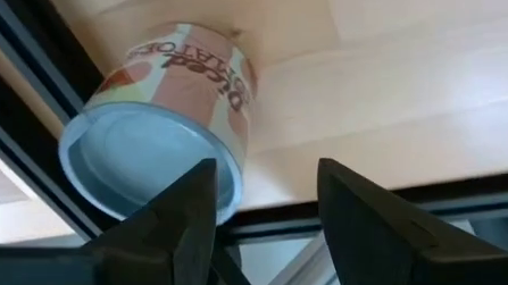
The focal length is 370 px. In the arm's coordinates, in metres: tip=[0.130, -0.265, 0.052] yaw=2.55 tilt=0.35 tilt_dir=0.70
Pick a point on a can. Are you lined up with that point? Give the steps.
Can: at (199, 80)
Where the gripper would land: (270, 58)
Gap right in the picture ≈ -0.024 m
Gap up in the picture ≈ 0.011 m, ignoring height (the point only appears below the landing spot because of the viewpoint)
Picture right, in the arm's axes = (cos(yaw), sin(yaw)) = (cos(2.55), sin(2.55)) = (-0.830, 0.558)
Picture up, in the arm's axes = (-sin(yaw), cos(yaw)) = (-0.558, -0.830)
Move = gap right × picture right + gap up × picture up = -0.024 × (-0.830, 0.558) + 0.011 × (-0.558, -0.830) = (0.014, -0.023) m
Goal = tip + move = (0.130, -0.265) + (0.014, -0.023) = (0.144, -0.288) m
Distance to move = √(0.014² + (-0.023)²) = 0.027 m
Lined up (within 0.02 m)? 0.027 ≥ 0.02, so no
